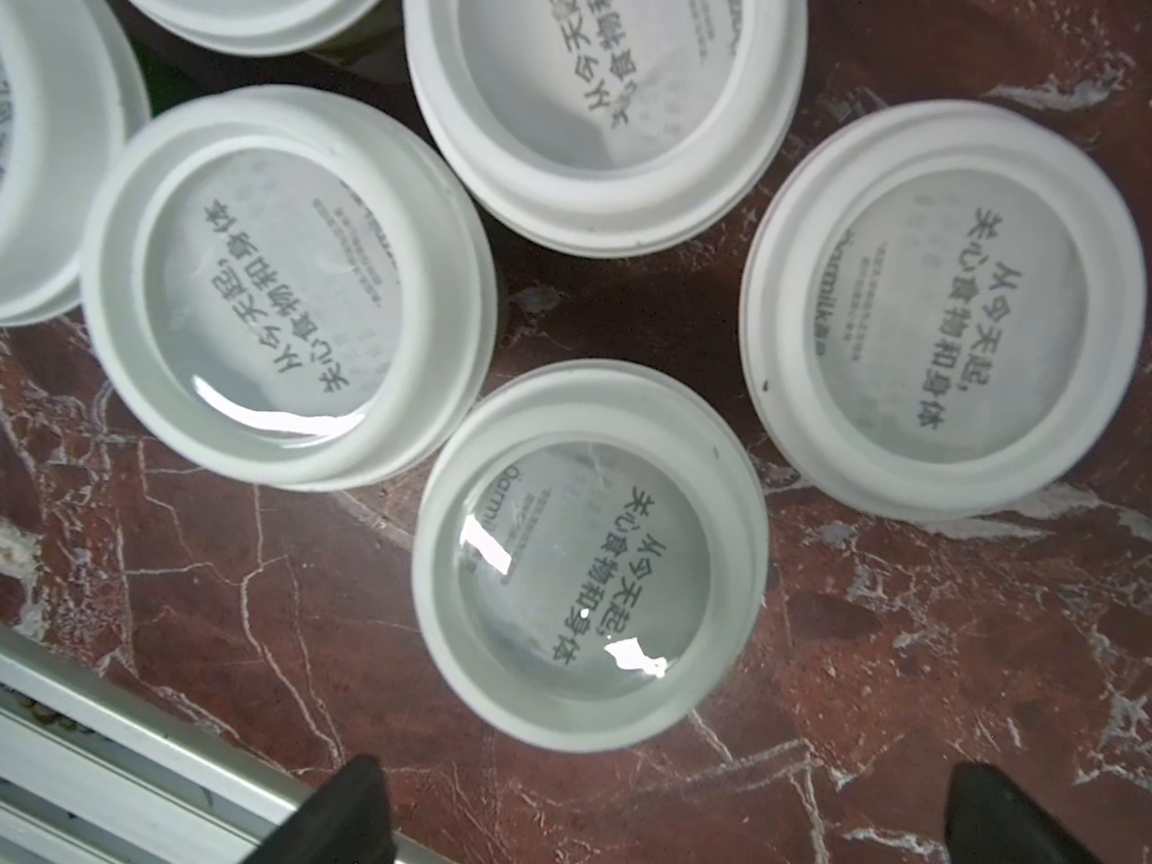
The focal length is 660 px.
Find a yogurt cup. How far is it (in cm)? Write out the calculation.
Location: (942, 311)
Opposite edges: (741, 310), (1143, 310)
Size in the image = 1143 − 741 = 402 px
Physical size ≈ 6.9 cm
Depth = focal length × physical size / size in the image = 660 × 6.9 / 402 = 11.3 cm
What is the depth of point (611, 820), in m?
0.218
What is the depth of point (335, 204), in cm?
12.3
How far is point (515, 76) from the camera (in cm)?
12.3
